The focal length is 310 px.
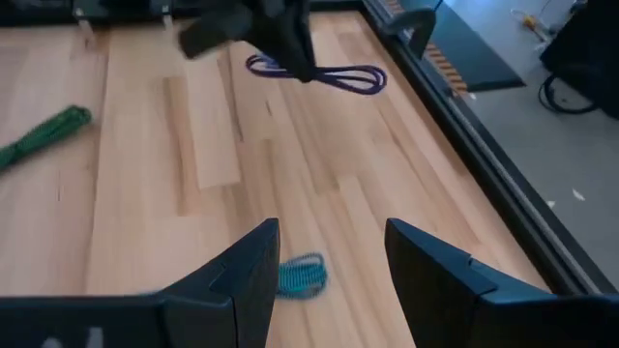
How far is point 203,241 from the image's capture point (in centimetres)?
27.8

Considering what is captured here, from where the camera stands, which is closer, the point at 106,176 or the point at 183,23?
the point at 106,176

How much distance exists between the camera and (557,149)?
5.330ft

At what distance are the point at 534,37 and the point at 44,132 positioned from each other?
2.940 m

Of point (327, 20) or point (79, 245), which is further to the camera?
point (327, 20)

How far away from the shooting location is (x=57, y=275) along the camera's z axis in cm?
24.9

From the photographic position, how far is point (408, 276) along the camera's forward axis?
87 millimetres

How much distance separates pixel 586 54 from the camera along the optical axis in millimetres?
1858

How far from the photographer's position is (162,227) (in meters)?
0.281

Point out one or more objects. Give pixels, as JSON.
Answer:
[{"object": "teal cable", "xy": [302, 276]}]

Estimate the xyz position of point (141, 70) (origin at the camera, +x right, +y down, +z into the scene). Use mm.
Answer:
(-211, -135, 396)

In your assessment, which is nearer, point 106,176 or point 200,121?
point 106,176

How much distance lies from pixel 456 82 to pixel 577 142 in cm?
70.6

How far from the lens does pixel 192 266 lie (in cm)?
26.4

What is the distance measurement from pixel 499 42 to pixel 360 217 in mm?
2500

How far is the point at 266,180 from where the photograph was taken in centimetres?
32.2

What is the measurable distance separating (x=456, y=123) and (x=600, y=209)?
1.575 m

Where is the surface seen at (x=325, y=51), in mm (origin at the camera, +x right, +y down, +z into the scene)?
(27, -183, 461)
